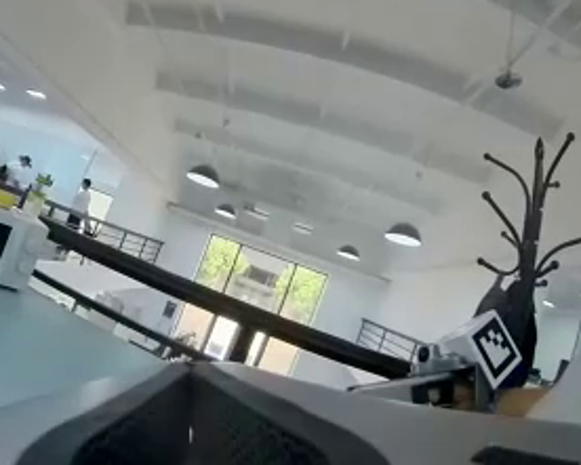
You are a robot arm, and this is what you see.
(1) Who's farther from the camera here, the surface at (x=411, y=139) or the surface at (x=182, y=1)?
Solution: The surface at (x=411, y=139).
(2) Please report the distance between the lens and the surface at (x=139, y=91). Give it in m.
Solution: 4.53 m.
(3) i need the depth for the surface at (x=398, y=167)
Give it in m.
Solution: 5.48 m.
